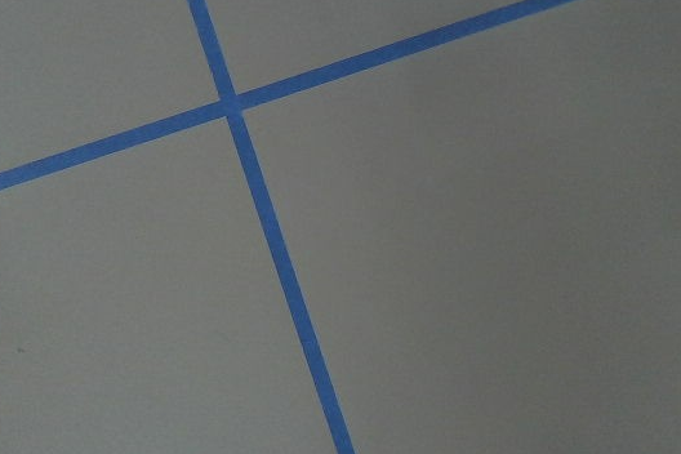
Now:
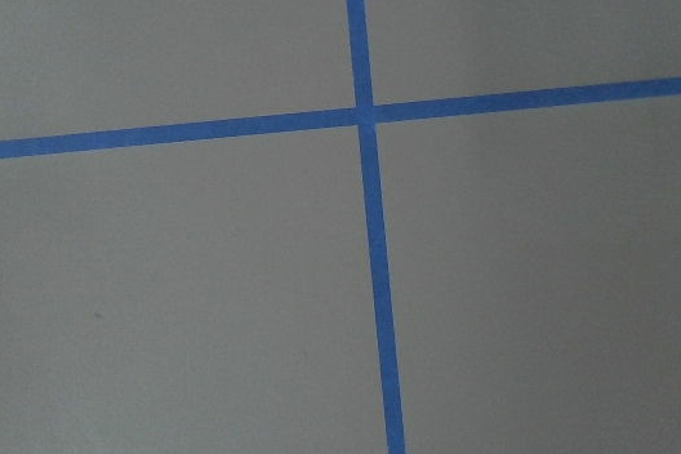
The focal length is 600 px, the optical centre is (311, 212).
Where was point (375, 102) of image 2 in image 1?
[237, 91]
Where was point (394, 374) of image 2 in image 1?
[314, 337]
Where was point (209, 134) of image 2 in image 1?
[90, 156]
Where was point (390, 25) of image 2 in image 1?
[233, 19]
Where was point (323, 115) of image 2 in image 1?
[191, 114]
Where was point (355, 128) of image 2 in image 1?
[224, 119]
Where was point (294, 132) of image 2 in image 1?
[169, 135]
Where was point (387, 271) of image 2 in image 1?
[285, 243]
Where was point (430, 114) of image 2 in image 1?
[289, 91]
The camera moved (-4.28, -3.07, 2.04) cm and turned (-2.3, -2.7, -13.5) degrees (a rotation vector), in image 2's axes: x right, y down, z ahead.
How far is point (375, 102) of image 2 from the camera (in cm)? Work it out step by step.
In image 1: (237, 91)
Lens distortion: small
Without the rotation = (237, 91) rotated by (2.3, 2.7, 13.5) degrees = (298, 56)
Shift in x = 298 − 375 = -77 px
Pixels from centre = 298 − 311 = -13 px
Depth = (focal length × move right − pixels from centre × move ahead) ÷ shift = (600 × (-4.28) − (-13) × 2.04) ÷ (-77) = (-2568 − (-26.52)) ÷ (-77) = -2541.48 ÷ (-77) = 33.0 cm
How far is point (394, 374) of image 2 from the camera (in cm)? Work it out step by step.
In image 1: (314, 337)
Lens distortion: small
Without the rotation = (314, 337) rotated by (2.3, 2.7, 13.5) degrees = (316, 313)
Shift in x = 316 − 394 = -78 px
Pixels from centre = 316 − 311 = 5 px
Depth = (focal length × move right − pixels from centre × move ahead) ÷ shift = (600 × (-4.28) − 5 × 2.04) ÷ (-78) = (-2568 − 10.2) ÷ (-78) = -2578.2 ÷ (-78) = 33.1 cm
